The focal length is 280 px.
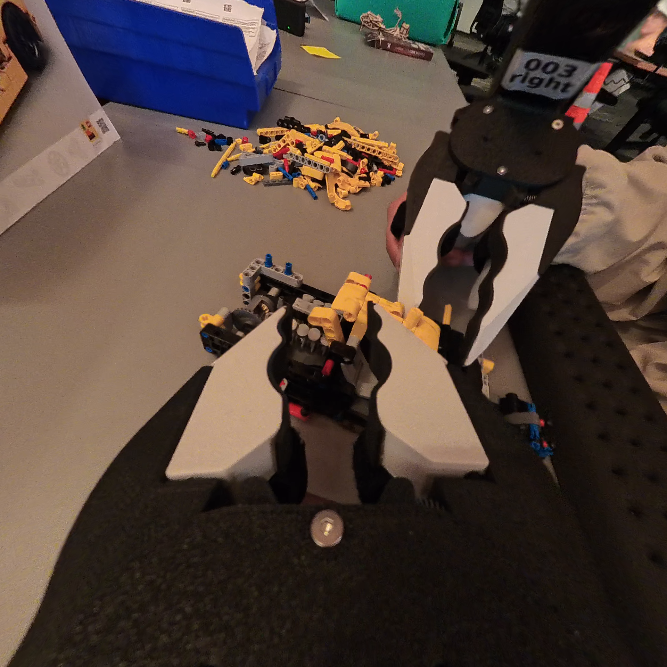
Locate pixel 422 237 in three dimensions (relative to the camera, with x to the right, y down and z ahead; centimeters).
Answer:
(5.3, -5.8, 16.8)

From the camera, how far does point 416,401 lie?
0.262 ft

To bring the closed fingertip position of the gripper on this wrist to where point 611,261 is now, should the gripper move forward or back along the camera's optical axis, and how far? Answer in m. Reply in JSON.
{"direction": "forward", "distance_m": 0.145}

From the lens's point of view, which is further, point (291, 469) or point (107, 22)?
point (107, 22)

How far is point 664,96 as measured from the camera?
203.2 cm

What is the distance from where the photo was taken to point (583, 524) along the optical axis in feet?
0.543

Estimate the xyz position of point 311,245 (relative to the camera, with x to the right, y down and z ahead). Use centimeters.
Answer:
(-2.2, -8.7, 27.9)

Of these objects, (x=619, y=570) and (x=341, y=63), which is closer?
(x=619, y=570)

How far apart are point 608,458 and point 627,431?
3.2cm

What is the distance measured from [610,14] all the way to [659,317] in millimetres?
348

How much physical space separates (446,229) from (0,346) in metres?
0.285

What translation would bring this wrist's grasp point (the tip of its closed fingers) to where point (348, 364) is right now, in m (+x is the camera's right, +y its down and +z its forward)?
(0.009, 0.032, 0.006)

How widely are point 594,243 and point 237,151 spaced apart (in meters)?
0.422

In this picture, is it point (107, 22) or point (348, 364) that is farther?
point (107, 22)

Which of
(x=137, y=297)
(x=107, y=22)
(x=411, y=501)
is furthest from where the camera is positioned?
(x=107, y=22)

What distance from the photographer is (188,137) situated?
13.95 inches

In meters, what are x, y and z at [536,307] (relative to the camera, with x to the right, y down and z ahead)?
(0.184, -0.023, 0.253)

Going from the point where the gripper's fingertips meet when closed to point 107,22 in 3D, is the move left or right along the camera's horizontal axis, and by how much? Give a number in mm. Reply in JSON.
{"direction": "left", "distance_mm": 246}

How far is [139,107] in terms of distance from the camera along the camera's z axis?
1.247ft

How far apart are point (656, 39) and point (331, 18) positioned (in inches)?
113.56

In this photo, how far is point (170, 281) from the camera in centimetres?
22.5

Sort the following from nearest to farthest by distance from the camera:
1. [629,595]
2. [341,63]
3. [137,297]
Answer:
[629,595], [137,297], [341,63]

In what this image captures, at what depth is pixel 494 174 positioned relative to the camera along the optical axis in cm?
16.5

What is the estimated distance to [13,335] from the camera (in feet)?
0.591

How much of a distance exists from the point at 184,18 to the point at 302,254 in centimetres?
29.0

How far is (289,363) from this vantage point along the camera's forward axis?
0.536 feet

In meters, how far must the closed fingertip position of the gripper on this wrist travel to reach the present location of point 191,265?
0.154
